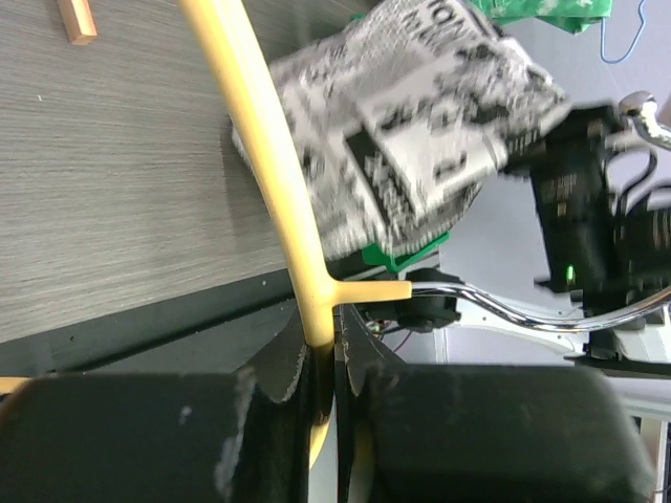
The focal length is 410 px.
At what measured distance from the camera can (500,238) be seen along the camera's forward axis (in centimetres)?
83.8

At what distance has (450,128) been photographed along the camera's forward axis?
0.369 metres

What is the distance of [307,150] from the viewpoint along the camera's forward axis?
1.342ft

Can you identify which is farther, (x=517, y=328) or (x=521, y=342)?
(x=521, y=342)

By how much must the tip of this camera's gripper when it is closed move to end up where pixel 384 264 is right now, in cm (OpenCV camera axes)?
(7.6, -0.1, 48.4)

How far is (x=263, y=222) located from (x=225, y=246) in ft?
0.210

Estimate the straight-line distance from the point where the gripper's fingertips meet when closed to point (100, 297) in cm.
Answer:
27.0

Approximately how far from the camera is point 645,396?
27.44 inches

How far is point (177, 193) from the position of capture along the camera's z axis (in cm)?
39.7

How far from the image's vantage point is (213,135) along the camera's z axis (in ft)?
1.419

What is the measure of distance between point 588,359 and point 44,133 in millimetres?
644

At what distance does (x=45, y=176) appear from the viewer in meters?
0.307

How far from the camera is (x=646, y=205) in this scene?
30.8cm

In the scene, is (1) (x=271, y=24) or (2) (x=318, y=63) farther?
(1) (x=271, y=24)

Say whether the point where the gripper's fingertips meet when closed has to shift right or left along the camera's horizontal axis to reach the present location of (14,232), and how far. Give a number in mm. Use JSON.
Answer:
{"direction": "left", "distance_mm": 228}

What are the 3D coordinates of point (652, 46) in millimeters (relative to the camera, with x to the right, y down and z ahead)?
(499, -327, 644)

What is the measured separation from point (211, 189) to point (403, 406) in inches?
16.74

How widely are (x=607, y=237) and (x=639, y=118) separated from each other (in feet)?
0.303

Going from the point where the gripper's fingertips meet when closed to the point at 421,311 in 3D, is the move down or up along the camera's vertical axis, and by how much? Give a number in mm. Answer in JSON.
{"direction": "down", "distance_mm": 62}

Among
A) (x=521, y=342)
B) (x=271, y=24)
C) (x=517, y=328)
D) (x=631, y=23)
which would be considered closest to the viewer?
(x=271, y=24)

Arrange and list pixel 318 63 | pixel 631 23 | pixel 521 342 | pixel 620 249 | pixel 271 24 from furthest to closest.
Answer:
pixel 521 342, pixel 631 23, pixel 271 24, pixel 318 63, pixel 620 249

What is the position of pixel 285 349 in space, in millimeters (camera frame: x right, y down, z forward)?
(-12, 22, 95)

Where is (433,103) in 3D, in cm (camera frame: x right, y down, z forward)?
(8.9, -13.8, 37.6)

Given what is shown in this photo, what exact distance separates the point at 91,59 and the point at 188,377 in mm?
393

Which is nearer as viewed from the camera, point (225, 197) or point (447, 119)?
point (447, 119)

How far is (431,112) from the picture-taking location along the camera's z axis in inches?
14.74

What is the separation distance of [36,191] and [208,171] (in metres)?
0.158
